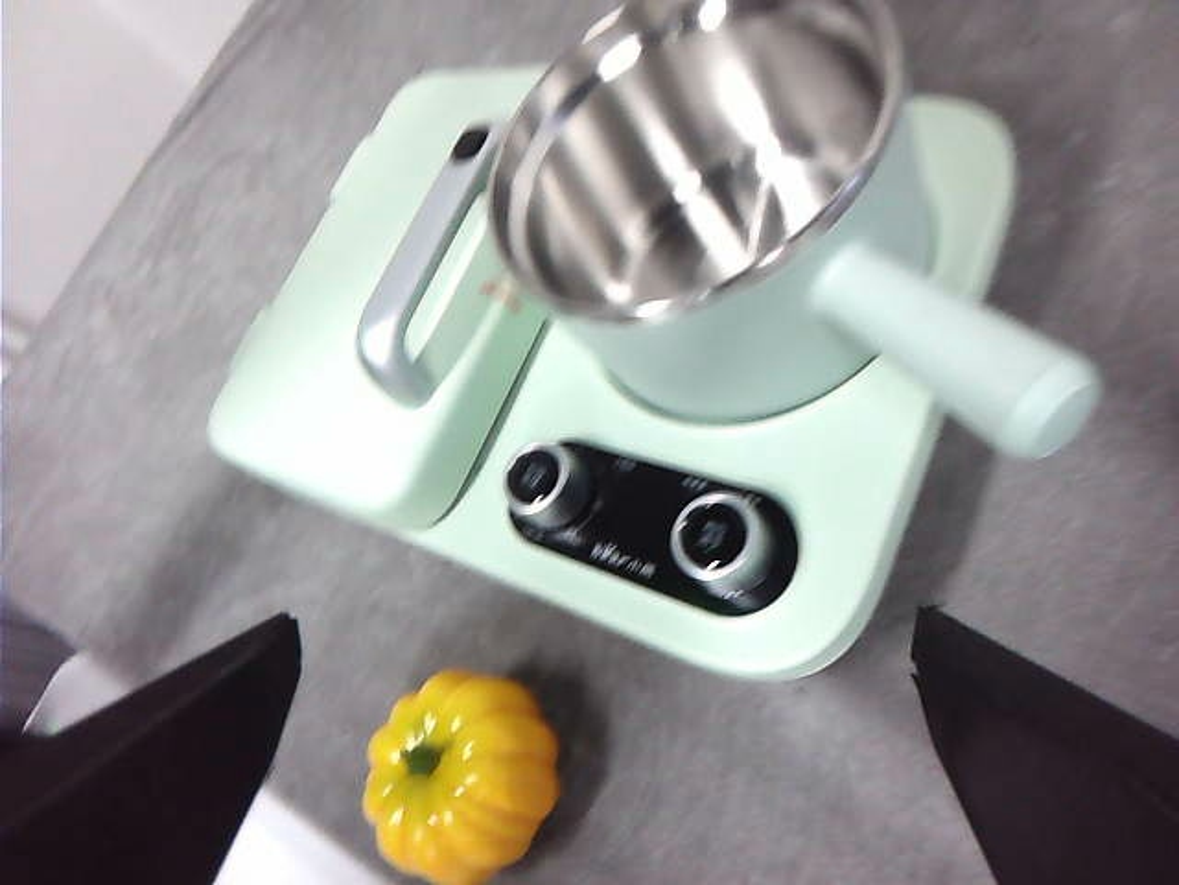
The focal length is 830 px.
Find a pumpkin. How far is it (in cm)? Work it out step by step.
Location: (461, 791)
Edge pixels: (369, 777), (555, 777)
Span in the image = 555 - 369 = 186 px
Actual span ≈ 8.0 cm
Distance = focal length × actual span / span in the image = 830 × 8.0 / 186 = 35.7 cm
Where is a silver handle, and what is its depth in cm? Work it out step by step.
Location: (461, 183)
Edge pixels: (387, 391), (448, 157)
Span in the image = √((448 - 387)² + (391 - 157)²) = 242 px
Actual span ≈ 11.0 cm
Distance = focal length × actual span / span in the image = 830 × 11.0 / 242 = 37.7 cm
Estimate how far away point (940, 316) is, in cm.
24.3
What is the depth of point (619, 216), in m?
0.360
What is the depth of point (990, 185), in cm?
32.7
